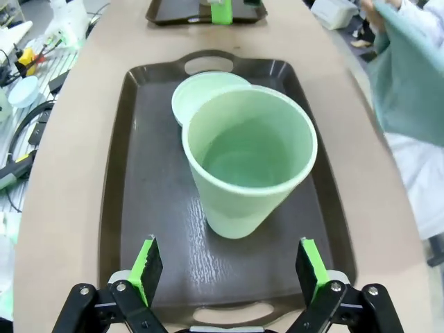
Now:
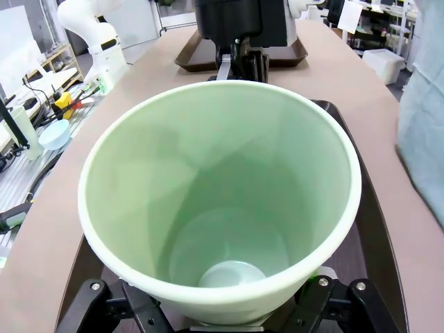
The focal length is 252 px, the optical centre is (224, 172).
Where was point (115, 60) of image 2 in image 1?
[77, 12]
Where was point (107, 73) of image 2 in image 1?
[70, 25]
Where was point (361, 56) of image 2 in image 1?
[313, 1]
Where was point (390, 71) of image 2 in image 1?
[342, 16]
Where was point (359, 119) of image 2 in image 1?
[309, 75]
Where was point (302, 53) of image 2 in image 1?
[262, 13]
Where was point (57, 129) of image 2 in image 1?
[27, 86]
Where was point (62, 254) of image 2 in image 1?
[80, 200]
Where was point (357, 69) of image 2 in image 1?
[310, 27]
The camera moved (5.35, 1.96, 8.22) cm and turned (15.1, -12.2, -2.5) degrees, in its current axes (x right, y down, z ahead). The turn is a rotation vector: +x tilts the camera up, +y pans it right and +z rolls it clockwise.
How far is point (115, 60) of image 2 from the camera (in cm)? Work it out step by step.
Same point in image 1: (77, 12)
Lens distortion: too large to triangulate
Estimated depth ≈ 75.7 cm
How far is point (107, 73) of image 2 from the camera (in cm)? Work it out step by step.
Same point in image 1: (70, 25)
Lens distortion: too large to triangulate
Estimated depth ≈ 76.2 cm
